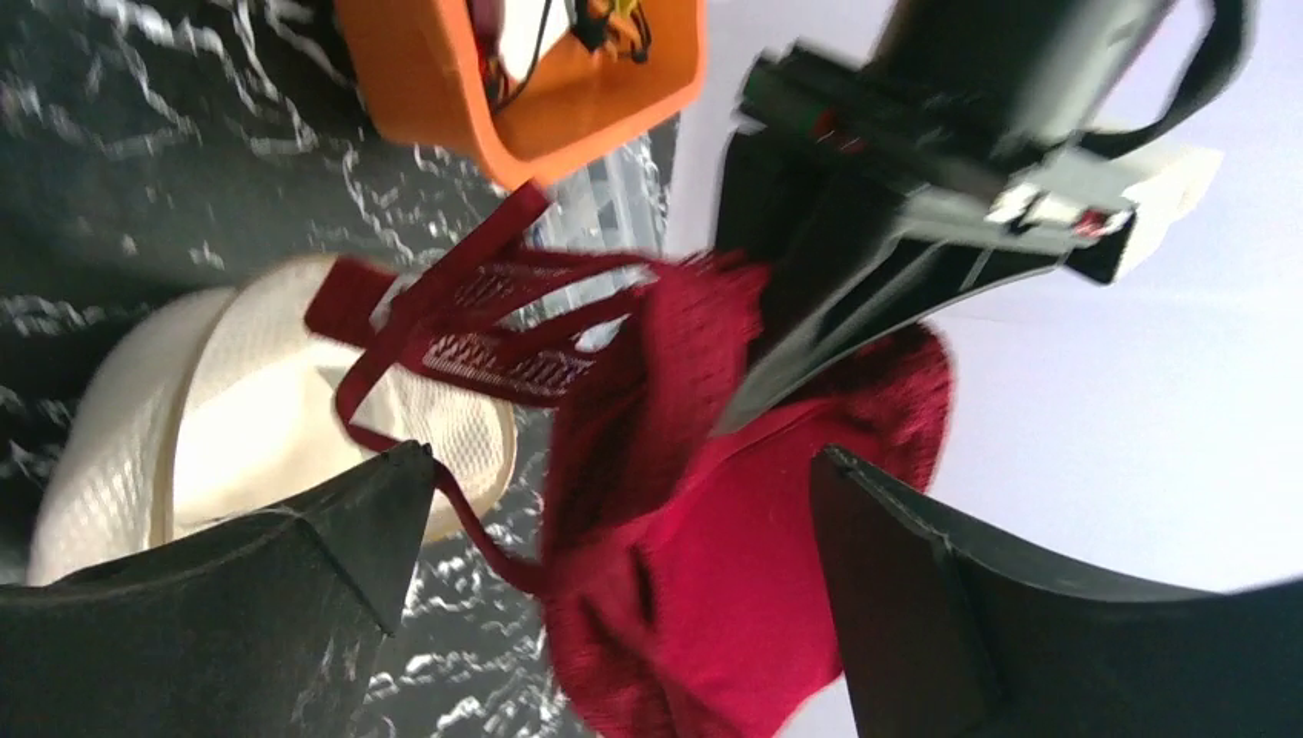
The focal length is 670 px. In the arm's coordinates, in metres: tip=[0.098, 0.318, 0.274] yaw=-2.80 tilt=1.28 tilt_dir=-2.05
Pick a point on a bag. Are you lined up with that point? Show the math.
Bag: pixel (672, 580)
Where the gripper would land if lowered vertically: (166, 404)
Error right in the picture ≈ 0.016 m
Error up in the picture ≈ -0.036 m
Picture right, in the arm's axes = (cos(yaw), sin(yaw)) = (cos(-2.80), sin(-2.80)) = (-0.942, -0.335)
Picture up, in the arm's axes = (-sin(yaw), cos(yaw)) = (0.335, -0.942)
Move = error right * picture right + error up * picture up = 0.016 * (-0.942, -0.335) + (-0.036) * (0.335, -0.942) = (-0.027, 0.029) m
Goal = tip + move = (0.098, 0.318) + (-0.027, 0.029) = (0.071, 0.347) m
Length of the move = sqrt((-0.027)^2 + 0.029^2) = 0.040 m
Lined up (within 0.02 m)? 0.040 >= 0.02, so no
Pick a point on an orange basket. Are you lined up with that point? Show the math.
Orange basket: pixel (595, 99)
Where the gripper would land if lowered vertically: (166, 404)
Error right in the picture ≈ 0.369 m
Error up in the picture ≈ 0.172 m
Picture right, in the arm's axes = (cos(yaw), sin(yaw)) = (cos(-2.80), sin(-2.80)) = (-0.942, -0.335)
Picture up, in the arm's axes = (-sin(yaw), cos(yaw)) = (0.335, -0.942)
Move = error right * picture right + error up * picture up = 0.369 * (-0.942, -0.335) + 0.172 * (0.335, -0.942) = (-0.290, -0.286) m
Goal = tip + move = (0.098, 0.318) + (-0.290, -0.286) = (-0.192, 0.032) m
Length of the move = sqrt((-0.290)^2 + (-0.286)^2) = 0.407 m
Lined up (within 0.02 m)? 0.407 >= 0.02, so no
